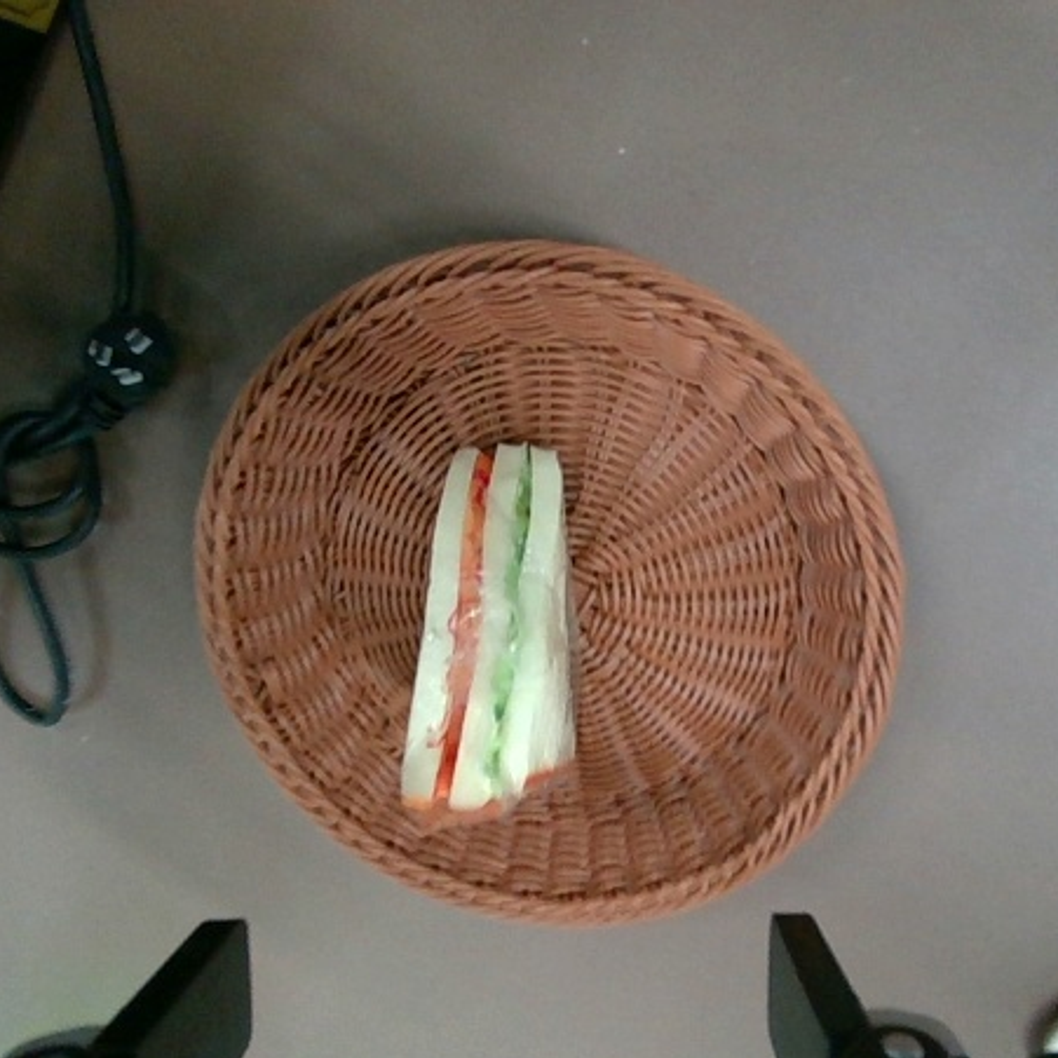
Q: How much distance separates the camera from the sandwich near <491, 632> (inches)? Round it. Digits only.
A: 13
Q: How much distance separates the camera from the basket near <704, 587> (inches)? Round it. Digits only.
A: 16
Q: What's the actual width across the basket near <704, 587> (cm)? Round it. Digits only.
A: 29
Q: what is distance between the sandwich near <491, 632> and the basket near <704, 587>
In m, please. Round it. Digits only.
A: 0.11
